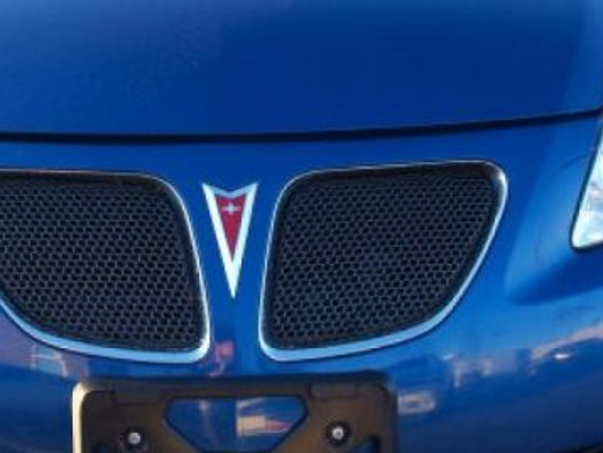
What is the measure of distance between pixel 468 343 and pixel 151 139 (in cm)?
47

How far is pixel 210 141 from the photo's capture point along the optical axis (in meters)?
1.62

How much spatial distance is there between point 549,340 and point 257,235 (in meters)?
0.39

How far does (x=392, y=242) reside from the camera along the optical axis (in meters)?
1.63

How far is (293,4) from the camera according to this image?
186 centimetres

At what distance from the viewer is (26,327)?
156cm

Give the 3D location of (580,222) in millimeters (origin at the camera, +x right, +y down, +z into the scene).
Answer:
(363, -6, 1680)

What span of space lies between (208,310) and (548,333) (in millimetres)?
429

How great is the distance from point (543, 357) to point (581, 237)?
0.17 m

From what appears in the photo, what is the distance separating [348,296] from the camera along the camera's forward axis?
1.61 meters

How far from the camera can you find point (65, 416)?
155cm

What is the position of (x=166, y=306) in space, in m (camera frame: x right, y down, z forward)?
(-0.17, 0.10, 1.58)

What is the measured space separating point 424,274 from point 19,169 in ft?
1.75

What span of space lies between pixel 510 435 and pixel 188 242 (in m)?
0.48

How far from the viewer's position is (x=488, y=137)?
167 centimetres

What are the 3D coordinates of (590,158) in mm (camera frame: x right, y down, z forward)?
(384, -92, 1710)

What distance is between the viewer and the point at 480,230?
165 cm

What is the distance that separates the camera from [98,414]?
153 cm
